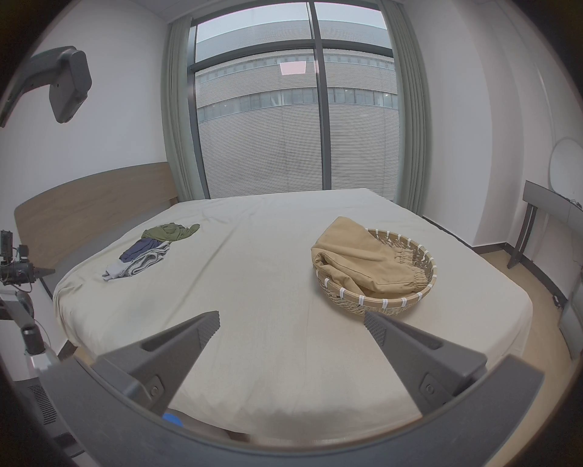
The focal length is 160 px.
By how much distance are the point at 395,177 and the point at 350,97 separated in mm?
974

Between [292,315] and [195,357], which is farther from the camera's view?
[292,315]

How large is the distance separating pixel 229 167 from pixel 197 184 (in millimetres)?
413

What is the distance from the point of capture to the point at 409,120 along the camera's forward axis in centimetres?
110.9

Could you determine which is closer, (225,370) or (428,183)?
(225,370)

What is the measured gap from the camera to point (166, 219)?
0.976 m

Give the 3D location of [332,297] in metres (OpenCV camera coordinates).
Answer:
(0.077, 0.117, 0.276)

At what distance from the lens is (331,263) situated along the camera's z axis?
278 mm

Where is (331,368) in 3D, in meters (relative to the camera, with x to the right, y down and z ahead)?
(0.062, 0.202, 0.188)

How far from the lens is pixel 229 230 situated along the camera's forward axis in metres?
0.703

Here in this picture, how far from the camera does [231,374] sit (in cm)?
18.6

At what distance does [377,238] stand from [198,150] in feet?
6.326

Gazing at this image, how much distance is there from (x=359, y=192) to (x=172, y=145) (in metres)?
1.941

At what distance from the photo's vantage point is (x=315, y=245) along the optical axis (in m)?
0.351

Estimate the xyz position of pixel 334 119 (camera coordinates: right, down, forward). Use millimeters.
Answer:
(440, -1144, 1334)

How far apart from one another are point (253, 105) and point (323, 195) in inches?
48.96

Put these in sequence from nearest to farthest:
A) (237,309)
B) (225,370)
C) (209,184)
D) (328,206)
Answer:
(225,370) < (237,309) < (328,206) < (209,184)

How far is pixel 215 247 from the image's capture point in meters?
0.567

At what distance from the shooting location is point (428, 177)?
1.304 meters

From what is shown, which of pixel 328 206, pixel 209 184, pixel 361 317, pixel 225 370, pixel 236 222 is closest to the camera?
pixel 225 370

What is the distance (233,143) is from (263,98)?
58.5 centimetres

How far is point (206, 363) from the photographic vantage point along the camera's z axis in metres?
0.198
